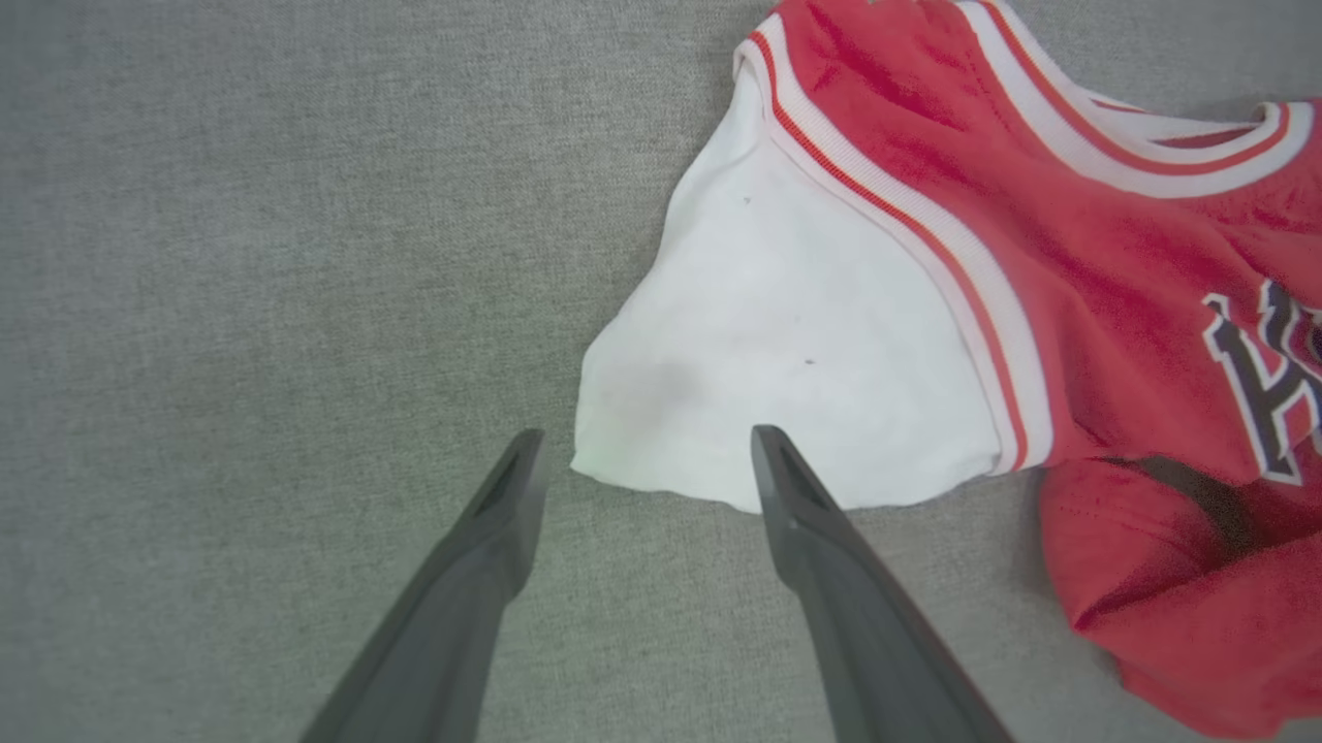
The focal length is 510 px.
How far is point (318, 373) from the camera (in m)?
0.138
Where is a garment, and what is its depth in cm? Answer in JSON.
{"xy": [892, 189], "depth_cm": 14.6}
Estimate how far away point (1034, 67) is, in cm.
14.8
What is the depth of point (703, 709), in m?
0.158
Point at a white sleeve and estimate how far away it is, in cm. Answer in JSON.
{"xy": [782, 326], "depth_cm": 14.2}
